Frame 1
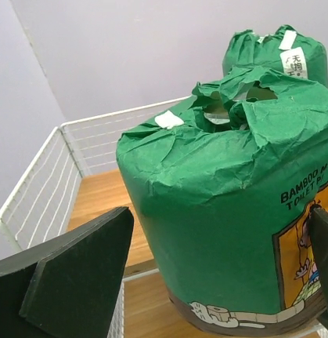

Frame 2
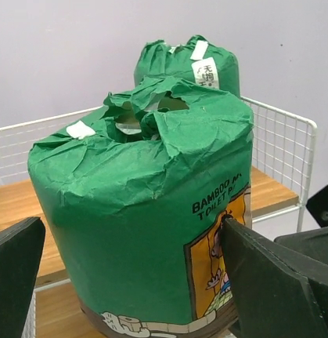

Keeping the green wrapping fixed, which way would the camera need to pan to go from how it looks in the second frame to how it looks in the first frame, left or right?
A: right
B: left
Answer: B
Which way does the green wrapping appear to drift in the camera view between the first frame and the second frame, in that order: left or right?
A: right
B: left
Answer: B
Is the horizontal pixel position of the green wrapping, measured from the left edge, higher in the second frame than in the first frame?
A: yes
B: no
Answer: B
